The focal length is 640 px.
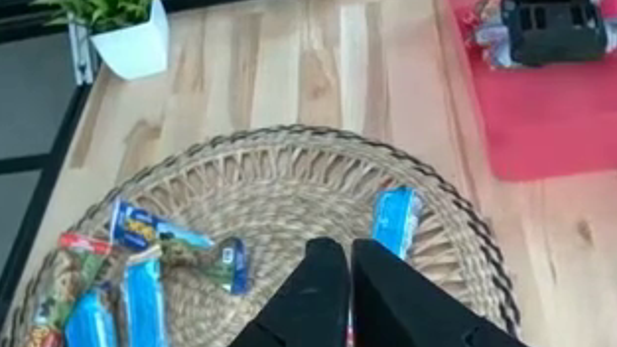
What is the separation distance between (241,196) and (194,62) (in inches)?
8.33

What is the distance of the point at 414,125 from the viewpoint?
553 mm

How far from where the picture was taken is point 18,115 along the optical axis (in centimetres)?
205.6

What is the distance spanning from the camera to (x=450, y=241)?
463 mm

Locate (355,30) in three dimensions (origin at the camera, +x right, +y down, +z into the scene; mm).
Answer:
(48, -147, 658)

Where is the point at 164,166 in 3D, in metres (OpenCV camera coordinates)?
(-0.130, -0.007, 0.577)

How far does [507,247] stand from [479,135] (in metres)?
0.113

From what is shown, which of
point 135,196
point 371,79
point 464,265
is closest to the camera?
point 464,265

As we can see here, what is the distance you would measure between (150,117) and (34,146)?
4.791 feet

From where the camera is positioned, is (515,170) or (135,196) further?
(135,196)

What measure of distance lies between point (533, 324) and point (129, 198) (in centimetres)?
34.0

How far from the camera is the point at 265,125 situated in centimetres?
59.2

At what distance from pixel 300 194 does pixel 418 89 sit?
153 mm

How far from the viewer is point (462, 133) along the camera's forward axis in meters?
0.537

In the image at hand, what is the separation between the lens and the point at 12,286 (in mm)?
524

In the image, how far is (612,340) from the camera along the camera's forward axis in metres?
0.399

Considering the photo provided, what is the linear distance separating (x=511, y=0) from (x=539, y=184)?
140mm

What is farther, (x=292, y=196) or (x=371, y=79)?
(x=371, y=79)

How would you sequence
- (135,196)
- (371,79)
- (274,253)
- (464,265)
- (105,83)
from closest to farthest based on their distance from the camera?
(464,265)
(274,253)
(135,196)
(371,79)
(105,83)

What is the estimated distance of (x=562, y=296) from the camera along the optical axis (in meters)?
0.424

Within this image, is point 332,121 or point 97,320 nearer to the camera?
point 97,320

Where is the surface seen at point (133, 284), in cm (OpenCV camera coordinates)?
(-12.8, 8.1, 46.9)

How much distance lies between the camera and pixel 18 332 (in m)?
0.486
